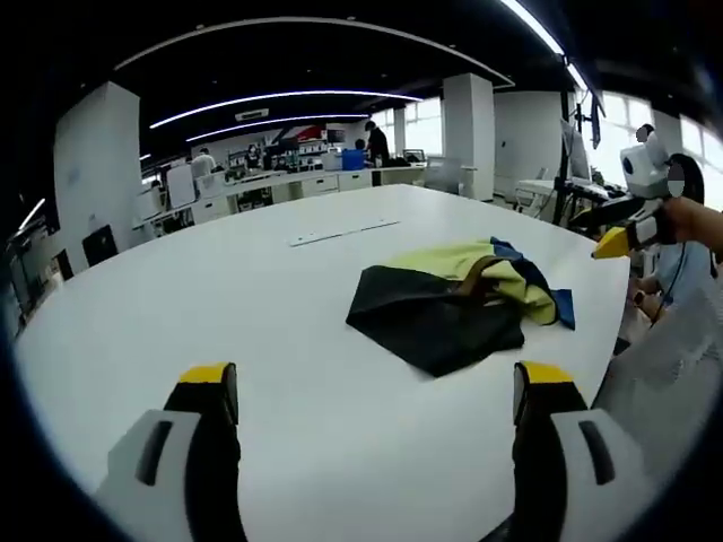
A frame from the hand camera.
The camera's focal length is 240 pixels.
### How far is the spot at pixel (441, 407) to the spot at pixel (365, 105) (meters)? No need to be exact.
7.65 m

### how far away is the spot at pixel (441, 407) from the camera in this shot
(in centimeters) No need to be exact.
17 cm

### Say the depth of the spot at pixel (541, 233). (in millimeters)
544 mm

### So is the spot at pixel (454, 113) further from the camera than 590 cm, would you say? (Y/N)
N

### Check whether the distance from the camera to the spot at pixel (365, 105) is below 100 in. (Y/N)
N

